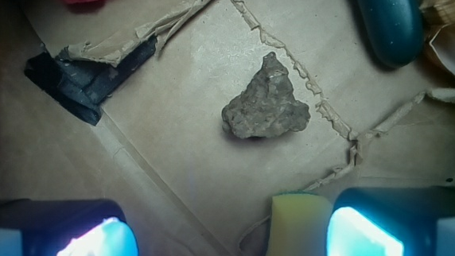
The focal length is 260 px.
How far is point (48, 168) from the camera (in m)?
0.113
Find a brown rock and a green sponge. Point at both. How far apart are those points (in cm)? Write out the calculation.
Brown rock: at (266, 101), depth ≈ 10.5 cm
Green sponge: at (296, 254), depth ≈ 9.8 cm
Difference across the image ≈ 6.0 cm
Depth difference = 10.5 - 9.8 = 0.7 cm
Distance = √(difference across the image² + depth difference²) = √(6.0² + 0.7²) = 6.0 cm
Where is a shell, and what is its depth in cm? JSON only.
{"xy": [449, 16], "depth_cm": 10.5}
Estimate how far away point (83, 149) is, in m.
0.131
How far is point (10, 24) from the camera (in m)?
0.131
